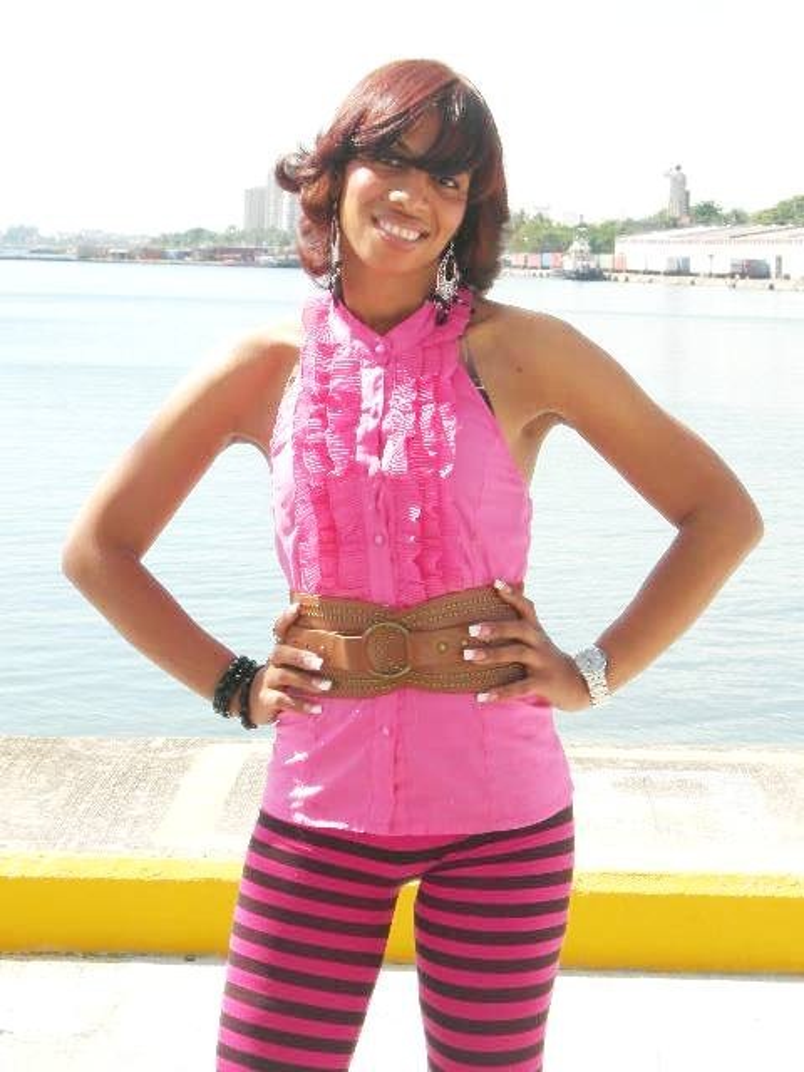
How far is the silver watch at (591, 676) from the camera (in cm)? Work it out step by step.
Edge pixels: (580, 650), (601, 705)
True size ≈ 6.6 cm
Size in the image = √((601 − 580)² + (705 − 650)²) = 59 px
Focal length ≈ 3010 px
Depth = focal length × true size ÷ size in the image = 3010 × 6.6 ÷ 59 = 336.7 cm
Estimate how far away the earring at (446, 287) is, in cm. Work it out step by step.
Edge pixels: (453, 242), (441, 323)
True size ≈ 9.0 cm
Size in the image = √((453 − 441)² + (323 − 242)²) = 82 px
Depth = focal length × true size ÷ size in the image = 3010 × 9.0 ÷ 82 = 330.4 cm
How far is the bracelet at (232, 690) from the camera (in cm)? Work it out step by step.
Edge pixels: (249, 658), (216, 713)
True size ≈ 7.3 cm
Size in the image = √((249 − 216)² + (713 − 658)²) = 64 px
Depth = focal length × true size ÷ size in the image = 3010 × 7.3 ÷ 64 = 343.3 cm
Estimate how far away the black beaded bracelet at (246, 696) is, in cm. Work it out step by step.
Edge pixels: (253, 659), (246, 730)
True size ≈ 8.0 cm
Size in the image = √((253 − 246)² + (730 − 659)²) = 71 px
Depth = focal length × true size ÷ size in the image = 3010 × 8.0 ÷ 71 = 339.2 cm
